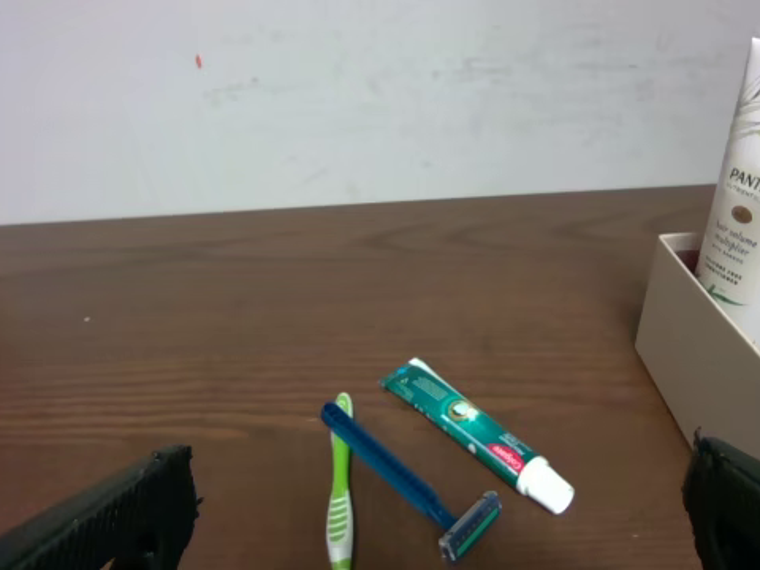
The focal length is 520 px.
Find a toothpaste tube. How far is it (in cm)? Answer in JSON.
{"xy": [417, 385], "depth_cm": 33.0}
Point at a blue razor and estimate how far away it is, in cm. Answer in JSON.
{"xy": [463, 529], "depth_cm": 24.6}
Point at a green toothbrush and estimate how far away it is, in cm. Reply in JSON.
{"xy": [339, 509], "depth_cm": 25.5}
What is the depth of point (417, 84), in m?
0.543
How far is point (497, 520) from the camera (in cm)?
26.3
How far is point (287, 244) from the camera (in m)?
0.533
